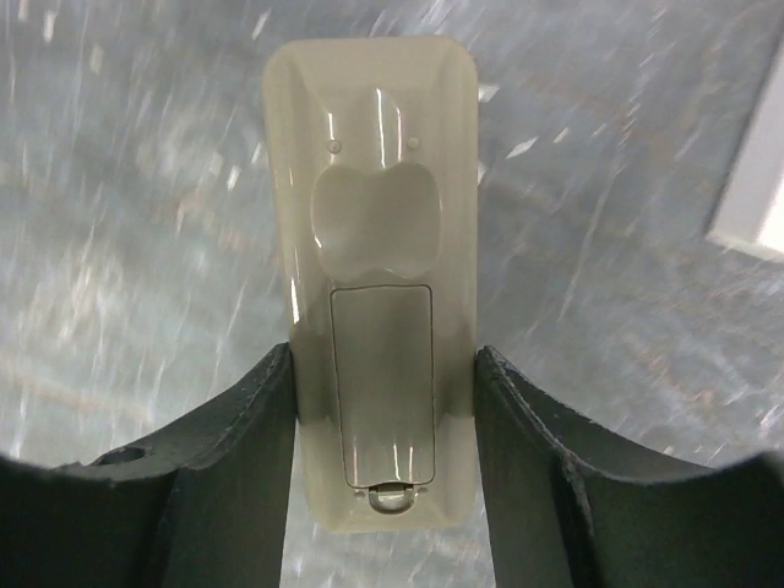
**Question:** Is the flat grey-olive remote control located at (x=379, y=282) left or right of the gripper, and by how much? Reply in plain English.
**Answer:** The sideways correction needed to align the end effector with the flat grey-olive remote control located at (x=379, y=282) is 0.2 cm to the left.

